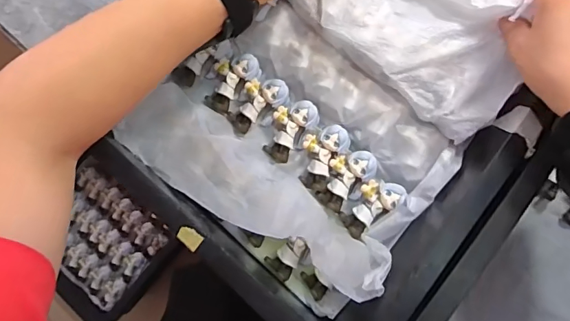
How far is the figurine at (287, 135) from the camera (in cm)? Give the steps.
Endpoints: (311, 101), (268, 154)
Physical span ≈ 6.6 cm
Span in the image = √((311 − 268)² + (154 − 101)²) = 68 px
Focal length ≈ 430 px
Distance from the camera = focal length × physical span / span in the image = 430 × 6.6 / 68 = 41.7 cm
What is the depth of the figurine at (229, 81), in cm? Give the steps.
Endpoints: (256, 57), (218, 113)
Physical span ≈ 6.6 cm
Span in the image = √((256 − 218)² + (113 − 57)²) = 68 px
Distance from the camera = focal length × physical span / span in the image = 430 × 6.6 / 68 = 41.7 cm
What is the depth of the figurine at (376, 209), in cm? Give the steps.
Endpoints: (348, 233), (402, 186)
Physical span ≈ 6.5 cm
Span in the image = √((402 − 348)² + (233 − 186)²) = 72 px
Distance from the camera = focal length × physical span / span in the image = 430 × 6.5 / 72 = 38.8 cm
